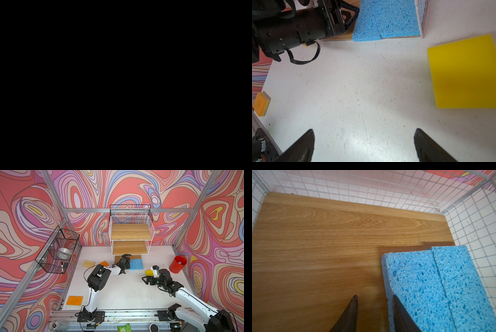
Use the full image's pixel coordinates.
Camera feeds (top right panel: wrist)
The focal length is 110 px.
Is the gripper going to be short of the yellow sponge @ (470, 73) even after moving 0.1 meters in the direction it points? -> No
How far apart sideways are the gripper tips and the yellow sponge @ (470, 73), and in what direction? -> Around 136 millimeters to the right.
